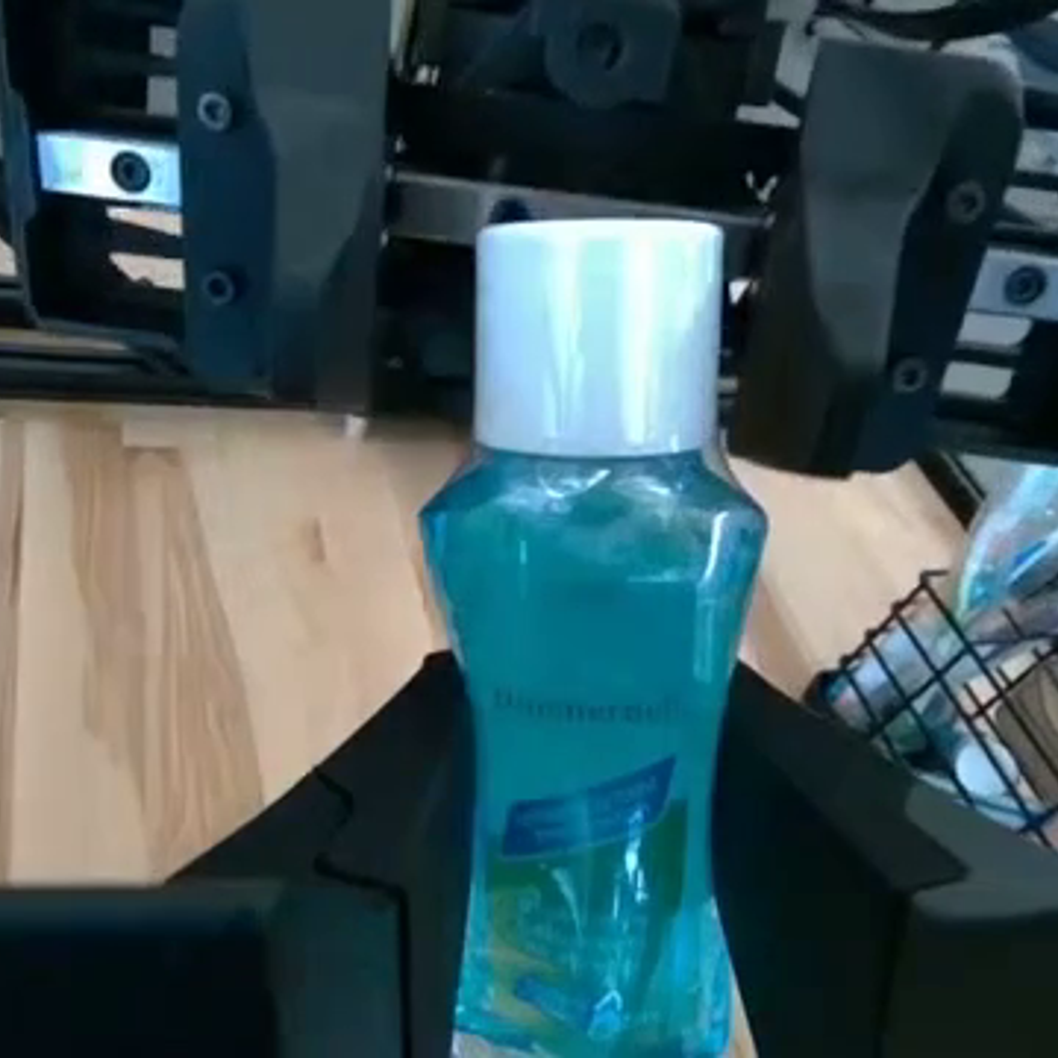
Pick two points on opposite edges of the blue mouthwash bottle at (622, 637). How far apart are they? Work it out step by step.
True size ≈ 2.9 cm
Edge pixels: (448, 637), (742, 637)
Size in pixels = 742 - 448 = 294 px
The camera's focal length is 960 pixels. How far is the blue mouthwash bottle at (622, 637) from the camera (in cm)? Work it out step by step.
Depth = focal length * true size / size in pixels = 960 * 2.9 / 294 = 9.5 cm
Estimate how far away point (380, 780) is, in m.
0.074
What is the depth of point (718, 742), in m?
0.091
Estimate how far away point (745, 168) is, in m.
0.149
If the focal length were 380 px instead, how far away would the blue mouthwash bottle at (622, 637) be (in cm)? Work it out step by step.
Depth = focal length * true size / size in pixels = 380 * 2.9 / 294 = 3.7 cm
